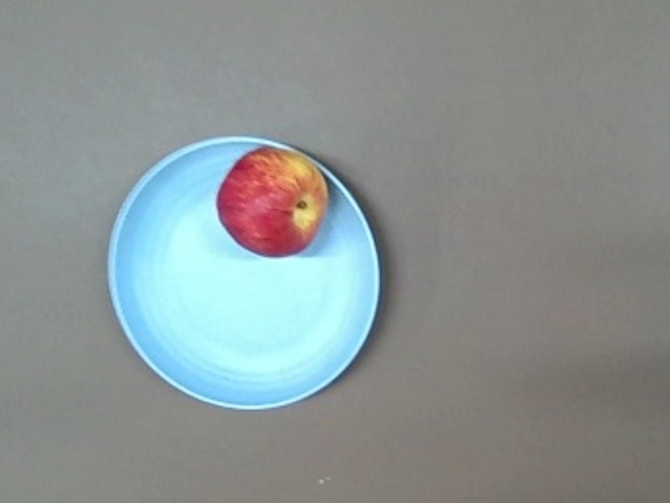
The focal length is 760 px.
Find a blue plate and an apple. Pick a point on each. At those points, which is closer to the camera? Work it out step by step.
Blue plate: pixel (244, 330), depth ≈ 57.8 cm
Apple: pixel (275, 193), depth ≈ 49.4 cm
Comparison: 49.4 < 57.8
Closer: apple
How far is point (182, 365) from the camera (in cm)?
57.5
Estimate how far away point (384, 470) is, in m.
0.601
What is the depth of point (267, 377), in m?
0.579
